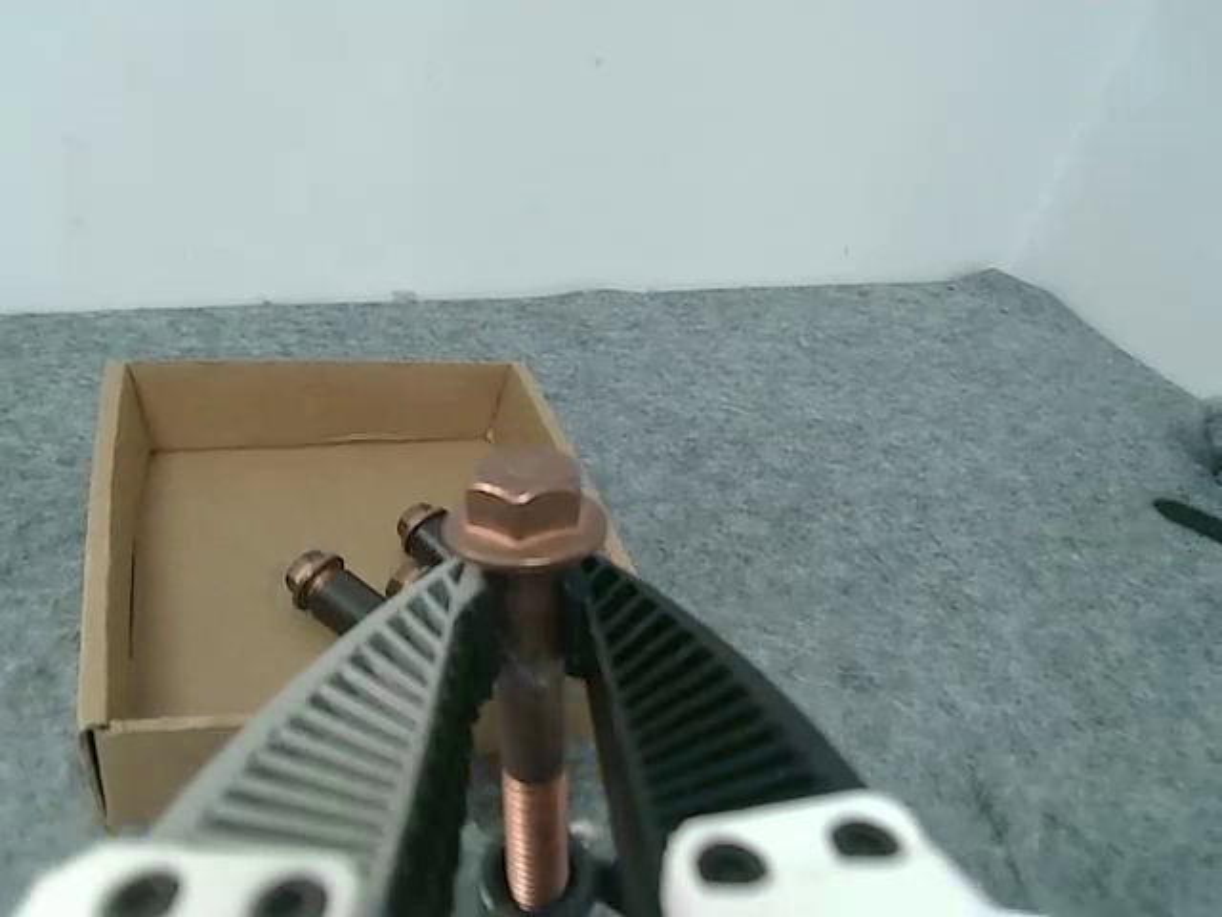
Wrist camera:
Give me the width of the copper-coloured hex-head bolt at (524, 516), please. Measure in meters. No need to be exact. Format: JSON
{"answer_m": 0.02}
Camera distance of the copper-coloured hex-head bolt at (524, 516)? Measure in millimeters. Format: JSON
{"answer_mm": 104}
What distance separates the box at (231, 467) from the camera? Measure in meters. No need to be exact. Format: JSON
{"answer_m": 0.32}
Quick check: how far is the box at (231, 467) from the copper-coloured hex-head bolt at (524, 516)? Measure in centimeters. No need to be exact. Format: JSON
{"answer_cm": 25}
